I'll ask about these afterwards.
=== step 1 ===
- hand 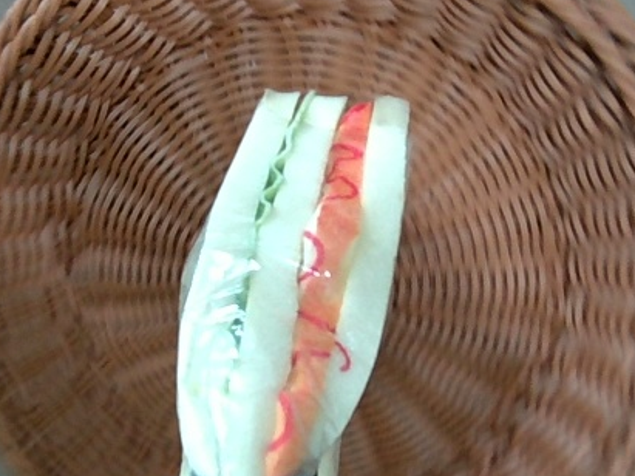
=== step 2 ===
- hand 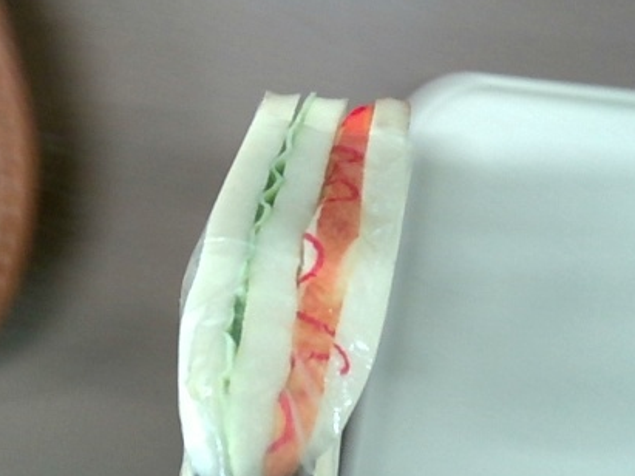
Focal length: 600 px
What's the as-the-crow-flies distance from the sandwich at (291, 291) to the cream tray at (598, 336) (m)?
They're about 0.217 metres apart.
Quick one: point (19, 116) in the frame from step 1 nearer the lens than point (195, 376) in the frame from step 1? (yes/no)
no
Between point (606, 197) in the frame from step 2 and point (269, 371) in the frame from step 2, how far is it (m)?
The distance is about 0.210 metres.
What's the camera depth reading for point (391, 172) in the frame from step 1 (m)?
It's roughly 0.160 metres from the lens.
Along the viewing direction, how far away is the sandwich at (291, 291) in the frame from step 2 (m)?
Approximately 0.135 metres.
